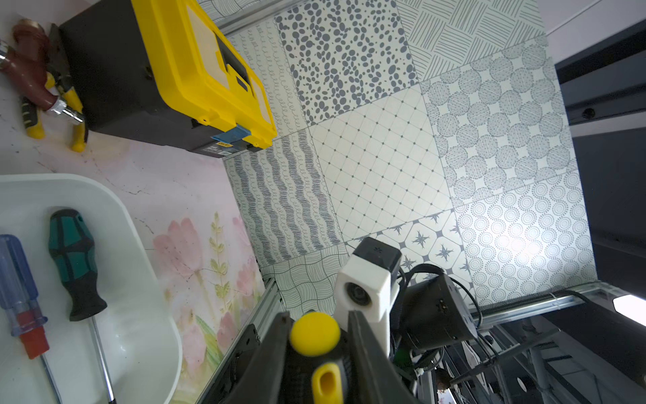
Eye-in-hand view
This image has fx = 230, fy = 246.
### Which one is more distant from the lens: the point at (338, 244) or the point at (82, 316)?
The point at (338, 244)

### What is the distance between the camera and the point at (185, 88) in meters?
0.29 m

### camera to the point at (74, 145) distance pls
[meters]
0.28 m

